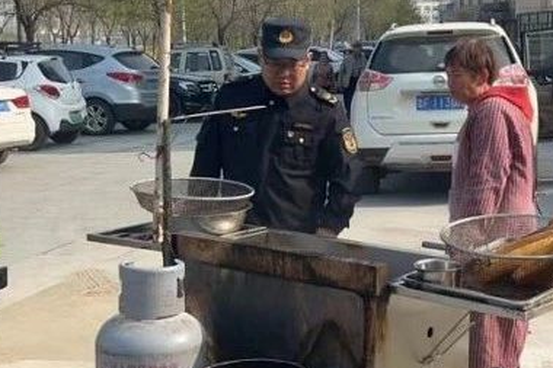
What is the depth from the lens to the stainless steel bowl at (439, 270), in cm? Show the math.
Edge pixels: (414, 266), (458, 270)
Real size across the view ~ 13.2 cm
Size in pixels = sqrt((458 - 414)**2 + (270 - 266)**2) = 44 px
Focal length ~ 1040 px
Distance = focal length * real size / size in pixels = 1040 * 13.2 / 44 = 312.0 cm
